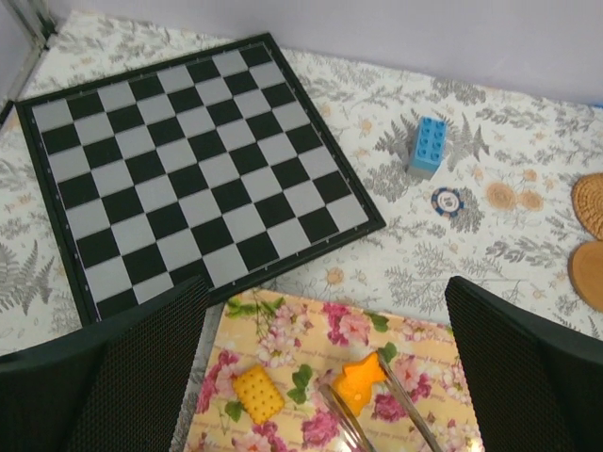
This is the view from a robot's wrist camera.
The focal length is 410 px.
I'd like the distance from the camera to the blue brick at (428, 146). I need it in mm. I'd say 468 millimeters.
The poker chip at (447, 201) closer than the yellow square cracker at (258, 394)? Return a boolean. False
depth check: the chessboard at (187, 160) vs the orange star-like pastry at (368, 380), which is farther I think the chessboard.
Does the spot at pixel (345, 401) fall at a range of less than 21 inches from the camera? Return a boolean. True
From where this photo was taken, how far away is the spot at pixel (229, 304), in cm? Approximately 41.5 centimeters.
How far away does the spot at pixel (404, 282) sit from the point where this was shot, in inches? Roughly 17.3 inches.
